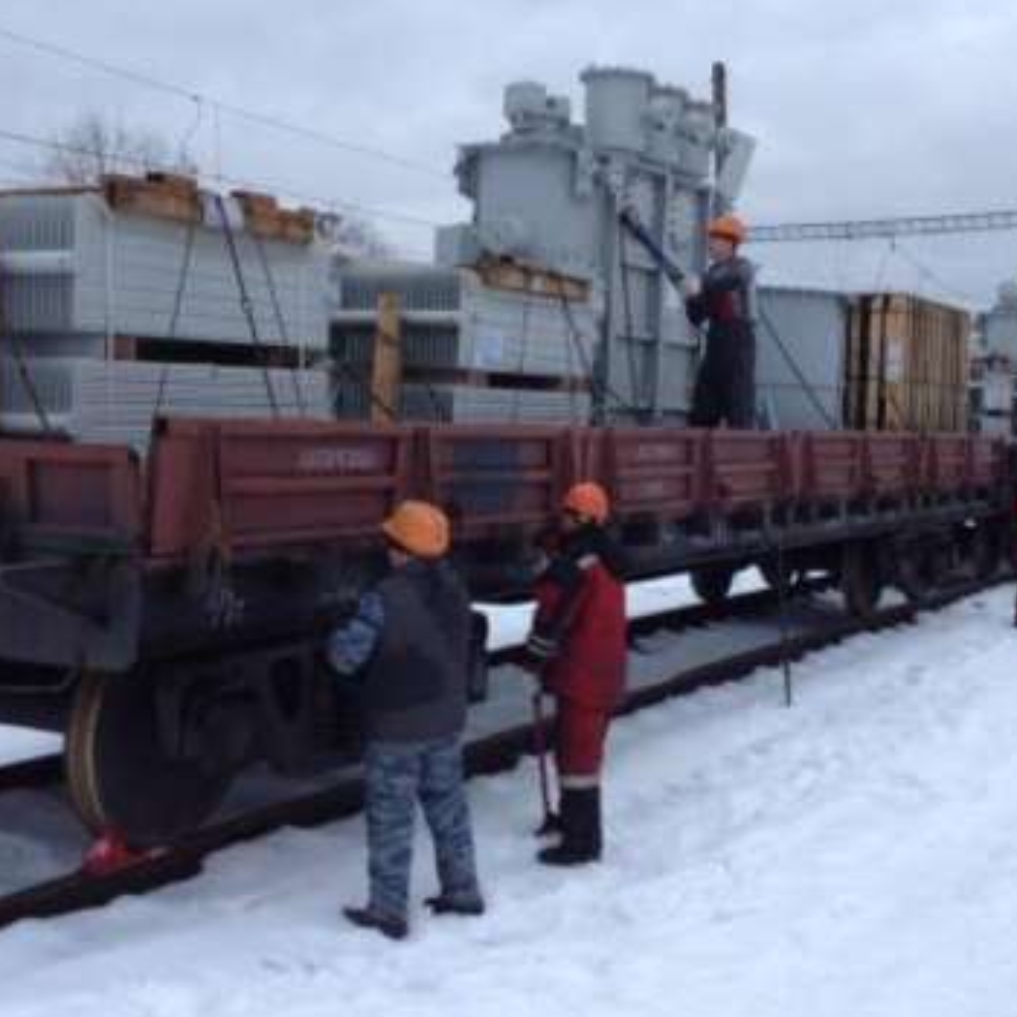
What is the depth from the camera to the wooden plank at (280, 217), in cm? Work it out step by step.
Edge pixels: (231, 197), (318, 221)
Real size across the view ≈ 36.3 cm
Apparent size = sqrt((318 - 231)^2 + (221 - 197)^2) = 90 px
Focal length ≈ 1500 px
Distance from the camera = focal length * real size / apparent size = 1500 * 36.3 / 90 = 605.0 cm
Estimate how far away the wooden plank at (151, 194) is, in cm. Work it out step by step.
Edge pixels: (99, 187), (203, 201)
Real size across the view ≈ 38.5 cm
Apparent size = sqrt((203 - 99)^2 + (201 - 187)^2) = 105 px
Distance from the camera = focal length * real size / apparent size = 1500 * 38.5 / 105 = 550.0 cm
